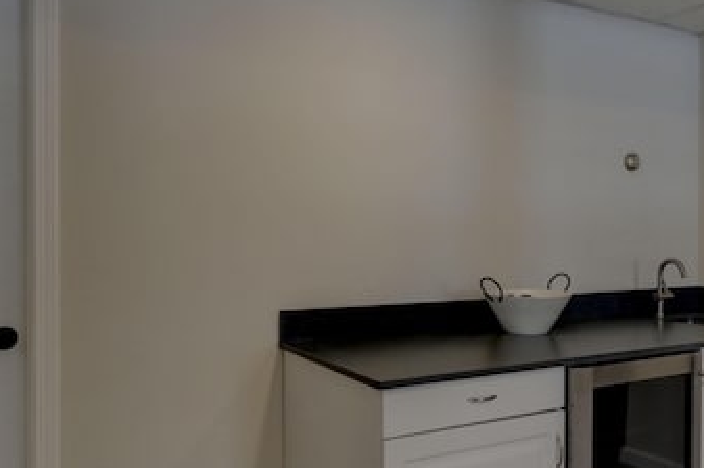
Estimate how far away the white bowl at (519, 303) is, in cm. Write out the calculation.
Opposite edges: (480, 290), (571, 290)
Physical size ≈ 34.5 cm
Size in pixels = 571 - 480 = 91 px
Focal length ≈ 650 px
Depth = focal length · physical size / size in pixels = 650 · 34.5 / 91 = 246.4 cm
